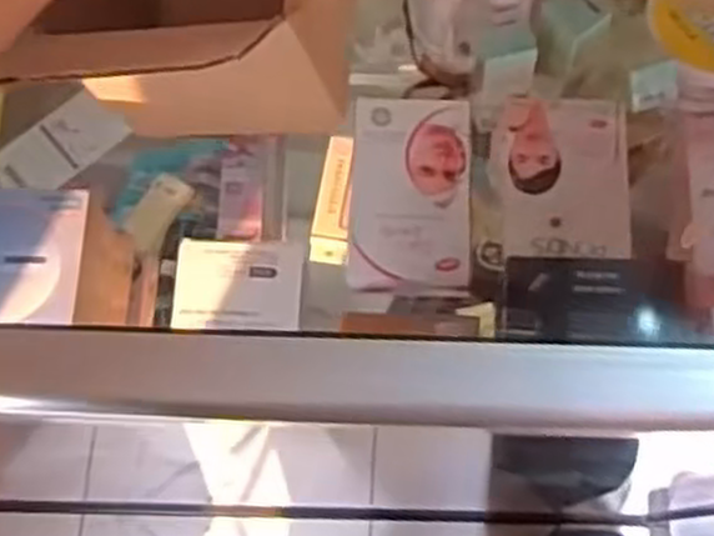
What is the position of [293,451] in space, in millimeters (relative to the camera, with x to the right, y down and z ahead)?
(-84, 250, 1381)

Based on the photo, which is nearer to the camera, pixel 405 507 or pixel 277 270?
pixel 277 270

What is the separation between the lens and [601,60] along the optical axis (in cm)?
59.1

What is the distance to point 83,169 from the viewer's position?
84.2cm

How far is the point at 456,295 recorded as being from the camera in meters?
0.569

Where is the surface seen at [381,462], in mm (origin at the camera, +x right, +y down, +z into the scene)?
(36, 265, 1372)

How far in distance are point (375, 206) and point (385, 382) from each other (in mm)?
110

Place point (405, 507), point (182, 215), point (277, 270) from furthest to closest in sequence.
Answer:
point (405, 507), point (182, 215), point (277, 270)

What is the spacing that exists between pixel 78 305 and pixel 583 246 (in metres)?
0.271

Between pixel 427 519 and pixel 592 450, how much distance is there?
1.420ft

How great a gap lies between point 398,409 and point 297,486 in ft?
2.934

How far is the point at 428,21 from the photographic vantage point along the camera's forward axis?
0.604m

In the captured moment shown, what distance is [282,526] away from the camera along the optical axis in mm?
1365

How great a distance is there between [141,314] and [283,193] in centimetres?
25.6

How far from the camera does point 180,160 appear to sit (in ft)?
2.760

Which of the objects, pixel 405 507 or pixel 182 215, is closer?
pixel 182 215

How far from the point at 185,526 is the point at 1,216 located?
947 mm

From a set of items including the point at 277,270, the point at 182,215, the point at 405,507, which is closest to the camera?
the point at 277,270

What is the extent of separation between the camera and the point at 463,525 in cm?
134.7

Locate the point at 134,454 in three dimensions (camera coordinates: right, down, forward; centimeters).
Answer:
(-30.4, 25.3, 139.4)

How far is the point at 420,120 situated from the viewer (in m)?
0.593

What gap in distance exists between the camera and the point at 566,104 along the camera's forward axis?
1.879ft
